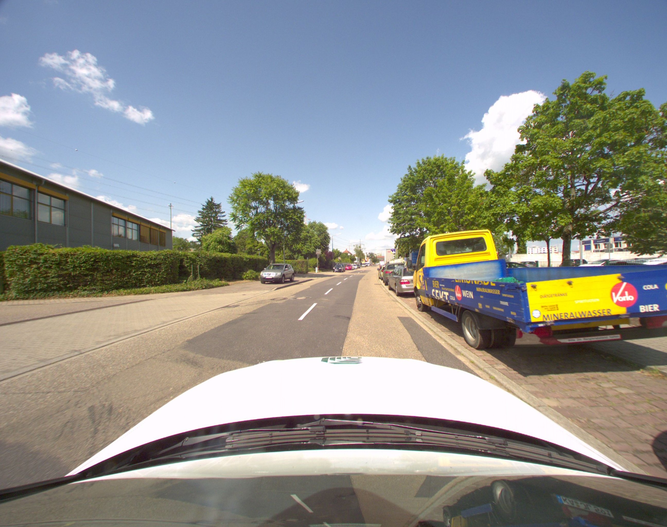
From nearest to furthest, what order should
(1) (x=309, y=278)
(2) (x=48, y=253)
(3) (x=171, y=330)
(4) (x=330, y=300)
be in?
1. (3) (x=171, y=330)
2. (4) (x=330, y=300)
3. (2) (x=48, y=253)
4. (1) (x=309, y=278)

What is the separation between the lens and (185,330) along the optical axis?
6246 mm

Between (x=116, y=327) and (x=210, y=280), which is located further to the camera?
(x=210, y=280)

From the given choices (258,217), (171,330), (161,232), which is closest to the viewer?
(171,330)

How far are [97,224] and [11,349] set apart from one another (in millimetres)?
23186

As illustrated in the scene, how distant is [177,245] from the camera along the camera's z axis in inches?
2627

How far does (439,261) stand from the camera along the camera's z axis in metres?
6.91

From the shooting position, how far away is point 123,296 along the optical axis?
12.6 metres

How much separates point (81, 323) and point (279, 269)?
1311 cm

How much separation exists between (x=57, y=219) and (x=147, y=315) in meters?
18.3

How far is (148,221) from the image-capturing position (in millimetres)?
30773

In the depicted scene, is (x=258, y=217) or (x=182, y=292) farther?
(x=258, y=217)

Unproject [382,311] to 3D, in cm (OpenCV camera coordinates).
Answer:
(147, 161, 826)

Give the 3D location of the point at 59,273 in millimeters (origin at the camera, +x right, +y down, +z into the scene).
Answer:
(-13397, 547, 11990)

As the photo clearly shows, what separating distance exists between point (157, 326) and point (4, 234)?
16102 mm

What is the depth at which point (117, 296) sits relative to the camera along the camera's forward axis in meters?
12.5

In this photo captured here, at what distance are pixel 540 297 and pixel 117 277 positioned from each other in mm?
17387

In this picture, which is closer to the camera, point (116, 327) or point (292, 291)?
point (116, 327)

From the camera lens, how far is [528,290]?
2.95 meters

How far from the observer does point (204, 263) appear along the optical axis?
18.2m

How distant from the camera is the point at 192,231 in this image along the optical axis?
215 ft

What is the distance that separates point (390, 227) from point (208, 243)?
3629 cm

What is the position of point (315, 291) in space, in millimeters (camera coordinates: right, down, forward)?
(-1330, 1681, 14539)
